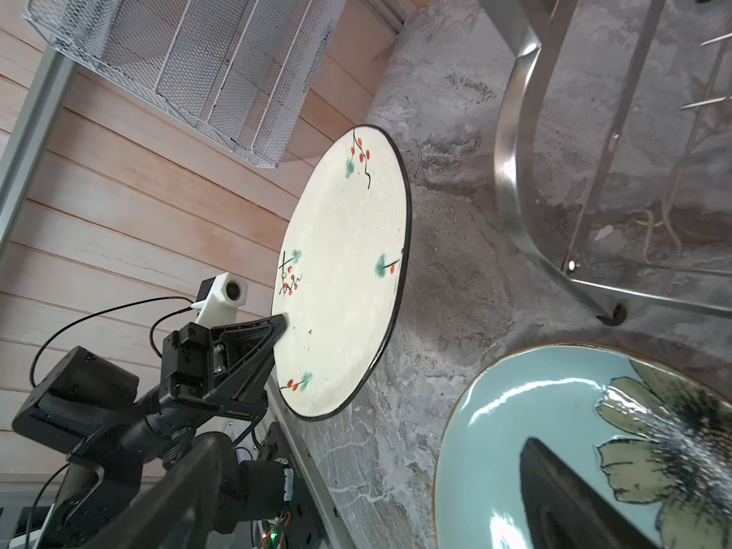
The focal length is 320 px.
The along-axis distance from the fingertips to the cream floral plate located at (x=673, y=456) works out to five centimetres.
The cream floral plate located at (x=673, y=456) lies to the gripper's right.
